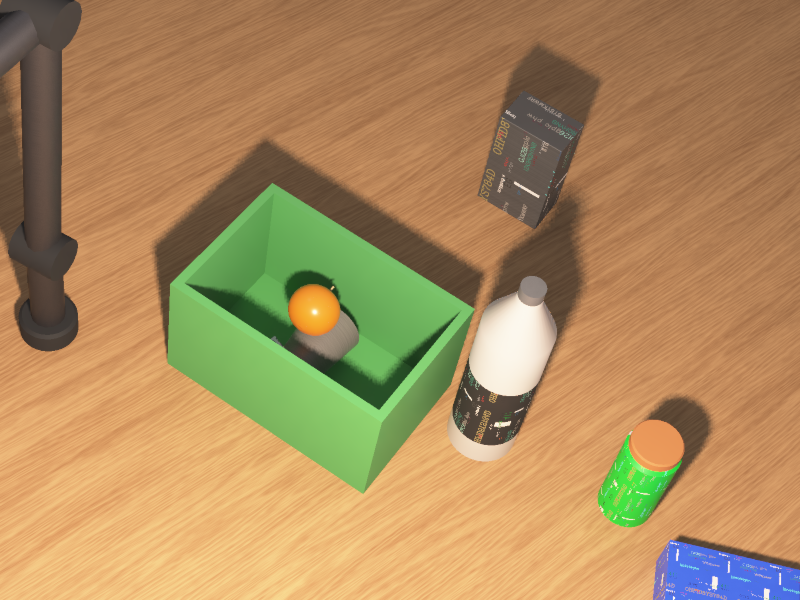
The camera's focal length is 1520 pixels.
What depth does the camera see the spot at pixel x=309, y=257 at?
1.92 m.
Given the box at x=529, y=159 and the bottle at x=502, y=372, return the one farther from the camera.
The box.
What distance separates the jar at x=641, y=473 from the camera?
1.76 m.
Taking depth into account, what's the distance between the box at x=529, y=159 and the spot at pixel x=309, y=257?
0.33 m.
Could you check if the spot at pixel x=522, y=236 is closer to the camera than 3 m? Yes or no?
Yes.
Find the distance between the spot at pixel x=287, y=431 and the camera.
1.84 m.
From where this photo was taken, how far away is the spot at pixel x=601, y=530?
1.86 m.
